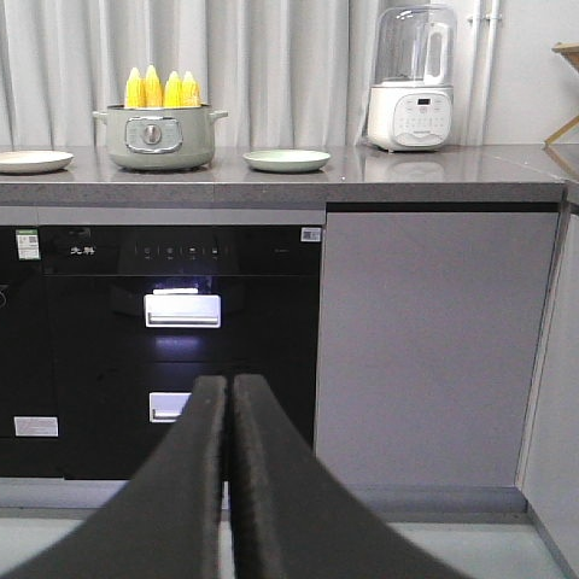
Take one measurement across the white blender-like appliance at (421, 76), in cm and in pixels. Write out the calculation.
Actual size ≈ 21.8 cm
Opposite edges: (375, 75), (451, 78)
Size in the image = sqrt((451 - 375)^2 + (78 - 75)^2) = 76 px
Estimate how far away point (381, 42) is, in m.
1.67
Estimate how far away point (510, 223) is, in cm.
120.3
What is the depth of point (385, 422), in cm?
136.8
